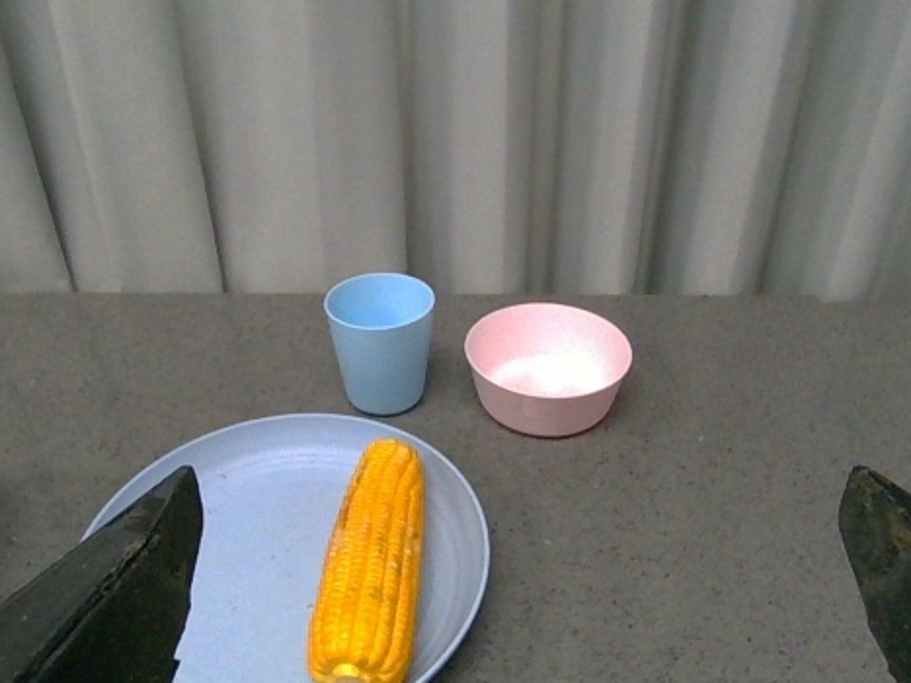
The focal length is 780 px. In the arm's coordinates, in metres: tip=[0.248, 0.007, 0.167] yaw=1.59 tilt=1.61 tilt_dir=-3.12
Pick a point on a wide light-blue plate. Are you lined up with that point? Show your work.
Wide light-blue plate: pixel (274, 477)
Where the gripper would land if lowered straight down: below the picture
Offset right in the picture: about -0.125 m
Offset up in the picture: about 0.313 m
Picture right, in the arm's axes = (cos(yaw), sin(yaw)) = (cos(1.59), sin(1.59)) = (-0.019, 1.000)
Picture up, in the arm's axes = (-sin(yaw), cos(yaw)) = (-1.000, -0.019)
Move = offset right * picture right + offset up * picture up = -0.125 * (-0.019, 1.000) + 0.313 * (-1.000, -0.019) = (-0.311, -0.131) m
Goal = tip + move = (0.248, 0.007) + (-0.311, -0.131) = (-0.063, -0.124) m
Length of the move = sqrt((-0.311)^2 + (-0.131)^2) = 0.337 m
Lined up (within 0.02 m)? 0.337 >= 0.02, so no
